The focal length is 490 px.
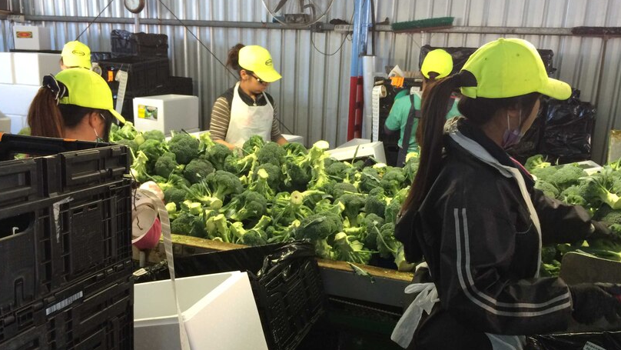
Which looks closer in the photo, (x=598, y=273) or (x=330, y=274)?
(x=598, y=273)

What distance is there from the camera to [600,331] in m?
1.37

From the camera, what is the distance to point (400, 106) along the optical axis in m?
4.54

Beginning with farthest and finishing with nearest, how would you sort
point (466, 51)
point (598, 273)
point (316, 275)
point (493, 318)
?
point (466, 51) → point (316, 275) → point (598, 273) → point (493, 318)

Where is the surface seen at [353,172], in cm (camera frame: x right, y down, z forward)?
(25, -1, 287)

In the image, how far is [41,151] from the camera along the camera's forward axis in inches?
45.6

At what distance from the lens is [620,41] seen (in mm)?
4756

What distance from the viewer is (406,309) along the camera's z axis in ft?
5.31

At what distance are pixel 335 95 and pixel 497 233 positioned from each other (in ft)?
15.8

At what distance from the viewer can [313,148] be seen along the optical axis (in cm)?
282

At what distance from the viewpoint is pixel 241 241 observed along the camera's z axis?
2.20 m

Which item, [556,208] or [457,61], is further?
[457,61]

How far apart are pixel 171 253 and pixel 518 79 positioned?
1.05 metres

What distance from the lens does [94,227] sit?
39.5 inches

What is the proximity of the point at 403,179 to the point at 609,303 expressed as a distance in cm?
138

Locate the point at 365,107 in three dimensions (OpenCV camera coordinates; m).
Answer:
(0.60, -0.74, 5.38)

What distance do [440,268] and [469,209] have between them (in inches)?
7.9

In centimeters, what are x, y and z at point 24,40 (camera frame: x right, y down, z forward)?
(-385, -181, 664)

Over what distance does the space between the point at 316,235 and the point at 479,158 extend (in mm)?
868

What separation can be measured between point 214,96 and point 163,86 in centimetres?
67

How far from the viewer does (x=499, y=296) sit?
1260 mm

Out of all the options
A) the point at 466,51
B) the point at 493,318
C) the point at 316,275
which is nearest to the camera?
the point at 493,318

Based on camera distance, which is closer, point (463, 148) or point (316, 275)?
point (463, 148)
